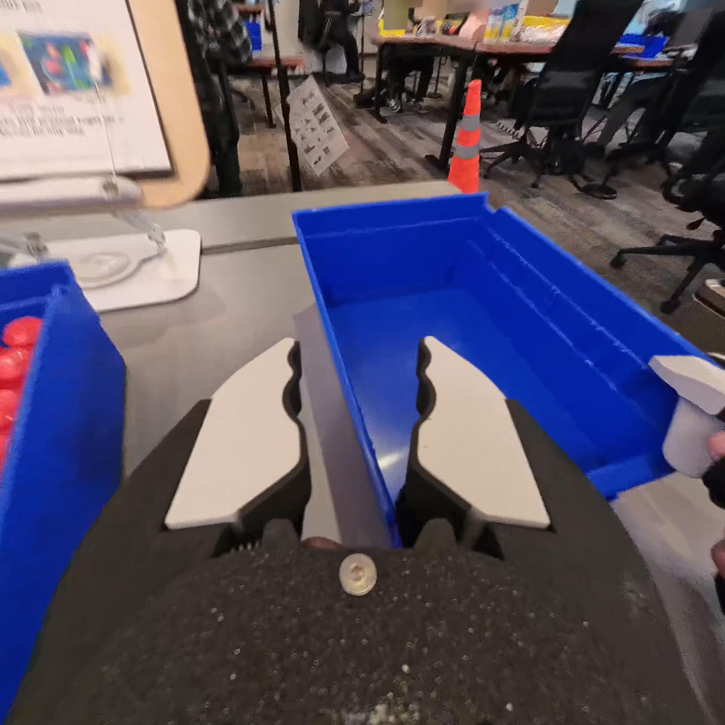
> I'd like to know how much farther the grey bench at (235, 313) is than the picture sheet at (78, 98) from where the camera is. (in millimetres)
114mm
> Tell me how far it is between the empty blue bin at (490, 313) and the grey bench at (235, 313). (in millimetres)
291mm
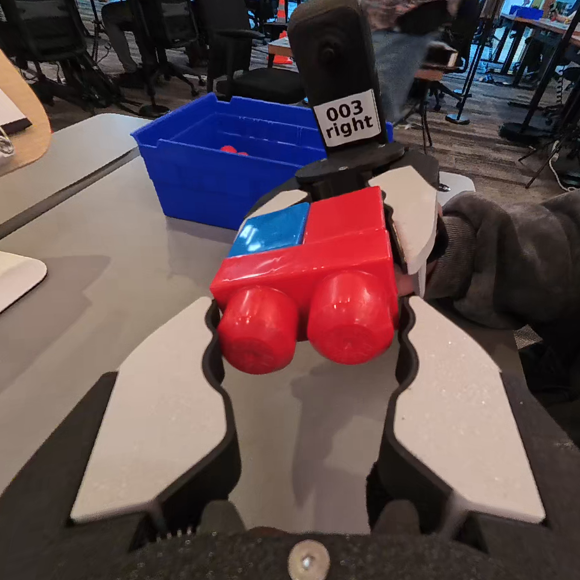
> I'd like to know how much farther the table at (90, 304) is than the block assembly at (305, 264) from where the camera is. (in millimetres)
235mm
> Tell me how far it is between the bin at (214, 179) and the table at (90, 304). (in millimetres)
189mm
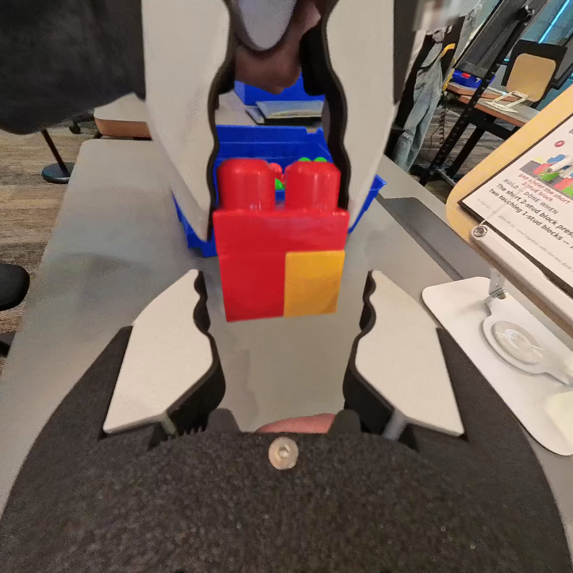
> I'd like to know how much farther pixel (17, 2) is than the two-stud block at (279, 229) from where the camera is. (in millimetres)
32mm
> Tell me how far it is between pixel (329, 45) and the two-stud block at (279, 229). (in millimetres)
69mm
